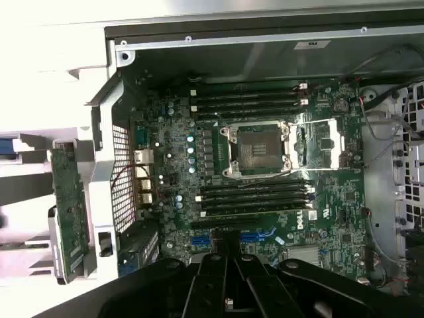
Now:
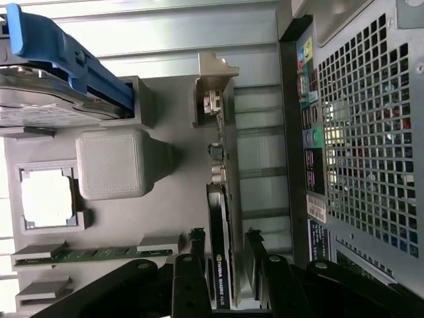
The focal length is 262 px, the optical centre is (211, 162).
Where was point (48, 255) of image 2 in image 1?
out of view
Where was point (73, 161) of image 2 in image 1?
out of view
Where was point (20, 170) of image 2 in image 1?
out of view
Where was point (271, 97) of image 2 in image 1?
hidden
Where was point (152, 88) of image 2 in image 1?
[42, 135]
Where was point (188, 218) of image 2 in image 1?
hidden
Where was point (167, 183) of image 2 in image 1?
[52, 199]
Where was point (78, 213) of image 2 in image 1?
out of view
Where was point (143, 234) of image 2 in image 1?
[35, 233]
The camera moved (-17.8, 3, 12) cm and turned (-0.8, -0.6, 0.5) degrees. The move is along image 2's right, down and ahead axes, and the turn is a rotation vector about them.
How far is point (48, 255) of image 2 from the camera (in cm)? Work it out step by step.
In image 1: out of view, so can't triangulate
Estimated depth ≈ 22.2 cm
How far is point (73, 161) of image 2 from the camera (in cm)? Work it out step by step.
In image 1: out of view, so can't triangulate
Estimated depth ≈ 23.4 cm
